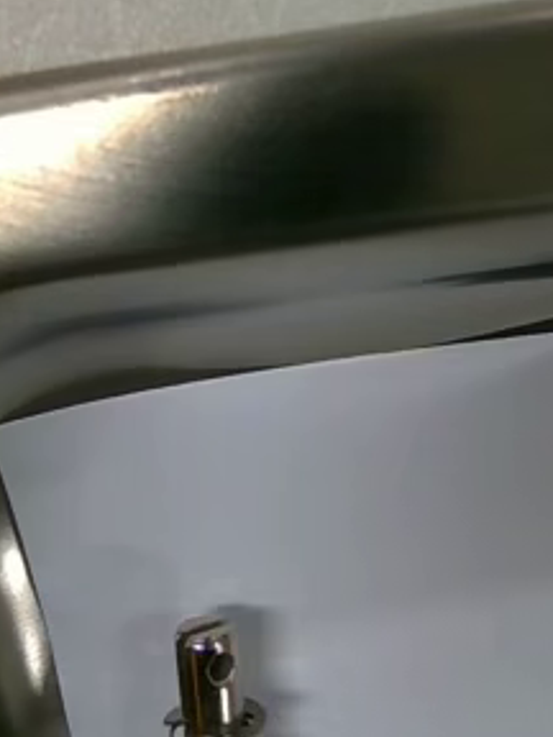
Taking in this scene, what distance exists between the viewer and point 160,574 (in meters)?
0.092

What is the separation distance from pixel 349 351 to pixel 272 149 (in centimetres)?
3.2

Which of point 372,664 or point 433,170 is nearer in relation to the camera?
point 433,170

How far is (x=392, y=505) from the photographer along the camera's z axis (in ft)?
0.299

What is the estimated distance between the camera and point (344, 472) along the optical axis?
0.297 ft

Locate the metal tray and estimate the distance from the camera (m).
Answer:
[326, 134], 0.058 m

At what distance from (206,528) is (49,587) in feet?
0.051

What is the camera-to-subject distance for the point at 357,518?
9.1cm

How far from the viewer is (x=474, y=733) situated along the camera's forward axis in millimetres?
96

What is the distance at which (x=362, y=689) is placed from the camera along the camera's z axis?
0.094 m

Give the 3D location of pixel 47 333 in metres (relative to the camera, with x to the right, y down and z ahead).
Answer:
(-0.016, -0.002, 0.073)

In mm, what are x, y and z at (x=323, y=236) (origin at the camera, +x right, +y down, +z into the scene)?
(3, -7, 59)

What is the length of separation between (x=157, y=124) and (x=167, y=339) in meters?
0.026

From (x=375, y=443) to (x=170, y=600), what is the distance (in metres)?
0.024

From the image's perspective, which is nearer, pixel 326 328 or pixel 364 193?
pixel 364 193

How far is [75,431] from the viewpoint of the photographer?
8.9 cm

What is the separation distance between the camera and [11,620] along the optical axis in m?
0.090
